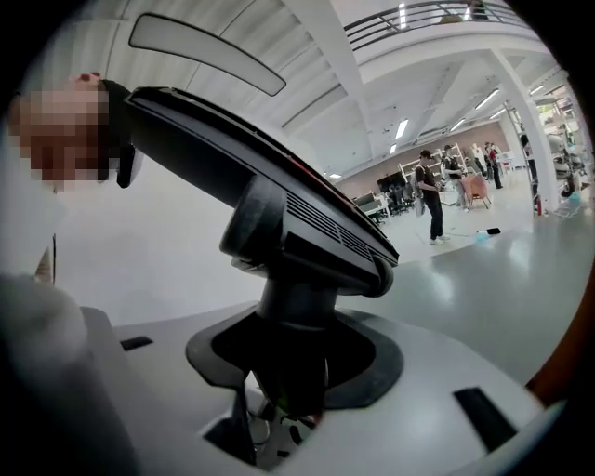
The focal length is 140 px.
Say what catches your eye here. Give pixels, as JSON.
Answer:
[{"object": "black monitor", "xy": [278, 201]}]

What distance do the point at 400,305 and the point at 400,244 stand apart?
1725 millimetres

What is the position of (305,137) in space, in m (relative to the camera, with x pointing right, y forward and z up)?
(0.130, 2.363, 1.874)

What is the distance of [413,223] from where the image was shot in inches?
116.35

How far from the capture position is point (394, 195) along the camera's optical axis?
441.8 centimetres

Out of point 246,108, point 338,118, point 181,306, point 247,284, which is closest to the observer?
point 181,306

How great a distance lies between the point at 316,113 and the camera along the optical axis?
1.637 m

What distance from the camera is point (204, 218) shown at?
2.532 feet

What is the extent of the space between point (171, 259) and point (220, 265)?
0.289 meters

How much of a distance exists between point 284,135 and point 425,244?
2975mm

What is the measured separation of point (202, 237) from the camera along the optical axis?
741mm

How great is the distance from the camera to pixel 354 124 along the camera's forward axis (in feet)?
7.472

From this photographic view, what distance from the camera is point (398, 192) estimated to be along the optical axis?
4374 mm

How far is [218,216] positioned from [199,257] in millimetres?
293

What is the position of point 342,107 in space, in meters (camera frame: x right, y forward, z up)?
(0.705, 1.740, 2.055)

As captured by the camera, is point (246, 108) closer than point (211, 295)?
No

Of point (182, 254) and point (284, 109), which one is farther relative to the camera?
point (284, 109)

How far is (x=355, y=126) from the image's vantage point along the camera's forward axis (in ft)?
7.826
